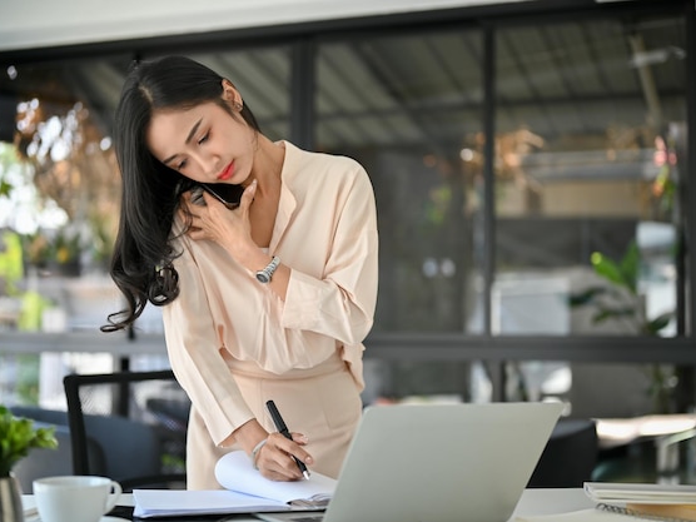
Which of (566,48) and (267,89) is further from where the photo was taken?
(566,48)

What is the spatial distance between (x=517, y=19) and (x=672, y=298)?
2.28 metres

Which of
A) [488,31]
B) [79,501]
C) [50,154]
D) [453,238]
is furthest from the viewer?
[453,238]

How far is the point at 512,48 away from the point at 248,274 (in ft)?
15.4

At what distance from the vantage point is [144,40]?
4535 mm

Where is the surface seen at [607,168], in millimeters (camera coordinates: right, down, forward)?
(1867, -666, 7374)

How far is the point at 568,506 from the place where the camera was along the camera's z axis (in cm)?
157

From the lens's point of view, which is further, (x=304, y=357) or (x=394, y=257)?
(x=394, y=257)

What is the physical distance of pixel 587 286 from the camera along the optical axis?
6956 mm

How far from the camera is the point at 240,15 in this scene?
4299 millimetres

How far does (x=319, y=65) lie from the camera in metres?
7.01

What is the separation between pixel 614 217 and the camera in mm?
7382

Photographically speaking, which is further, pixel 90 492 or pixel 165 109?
pixel 165 109

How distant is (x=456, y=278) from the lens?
7.64 m

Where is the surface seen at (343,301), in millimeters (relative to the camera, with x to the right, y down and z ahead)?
(-8, 74, 1884)

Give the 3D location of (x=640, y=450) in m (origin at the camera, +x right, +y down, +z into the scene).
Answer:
(1.52, 0.99, 5.35)

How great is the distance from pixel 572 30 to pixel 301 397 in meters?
4.18

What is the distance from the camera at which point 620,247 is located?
723 centimetres

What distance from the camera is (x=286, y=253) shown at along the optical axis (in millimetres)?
2055

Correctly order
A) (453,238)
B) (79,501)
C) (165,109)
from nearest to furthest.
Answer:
(79,501) < (165,109) < (453,238)

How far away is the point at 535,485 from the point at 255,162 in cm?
183

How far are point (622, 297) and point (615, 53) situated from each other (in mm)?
1520

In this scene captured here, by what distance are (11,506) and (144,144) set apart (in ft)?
3.06
